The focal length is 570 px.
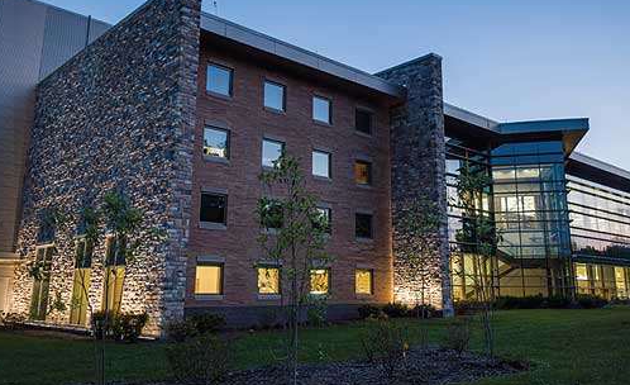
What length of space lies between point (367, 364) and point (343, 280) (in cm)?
1420

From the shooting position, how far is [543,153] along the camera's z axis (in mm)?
35659

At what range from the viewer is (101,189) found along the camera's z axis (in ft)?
76.3

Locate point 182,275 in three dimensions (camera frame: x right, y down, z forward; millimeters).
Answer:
(-4334, 2716, 18810)

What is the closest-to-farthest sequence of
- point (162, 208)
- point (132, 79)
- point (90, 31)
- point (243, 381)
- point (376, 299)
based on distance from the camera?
point (243, 381) < point (162, 208) < point (132, 79) < point (376, 299) < point (90, 31)

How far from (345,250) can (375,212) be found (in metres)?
2.79

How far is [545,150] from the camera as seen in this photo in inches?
1407

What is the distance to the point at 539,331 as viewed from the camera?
56.6 feet

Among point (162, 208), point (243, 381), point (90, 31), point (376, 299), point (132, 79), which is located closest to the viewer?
point (243, 381)

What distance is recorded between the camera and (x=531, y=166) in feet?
116

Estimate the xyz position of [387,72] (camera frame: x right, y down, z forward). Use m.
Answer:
(3.90, -6.40, 30.14)

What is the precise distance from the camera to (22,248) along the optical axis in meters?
28.7

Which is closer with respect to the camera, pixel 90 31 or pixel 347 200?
pixel 347 200

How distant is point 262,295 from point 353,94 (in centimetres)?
1103

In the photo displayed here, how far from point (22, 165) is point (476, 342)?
25.3 metres

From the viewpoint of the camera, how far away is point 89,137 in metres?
25.1

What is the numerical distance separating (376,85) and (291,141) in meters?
5.52

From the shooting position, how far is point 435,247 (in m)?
25.9

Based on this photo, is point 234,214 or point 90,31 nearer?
point 234,214

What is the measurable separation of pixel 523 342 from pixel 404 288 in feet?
41.0

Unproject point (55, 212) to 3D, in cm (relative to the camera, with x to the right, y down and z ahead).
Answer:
(-556, 42, 1230)

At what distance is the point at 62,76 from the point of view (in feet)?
93.6

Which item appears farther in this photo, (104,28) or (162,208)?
(104,28)
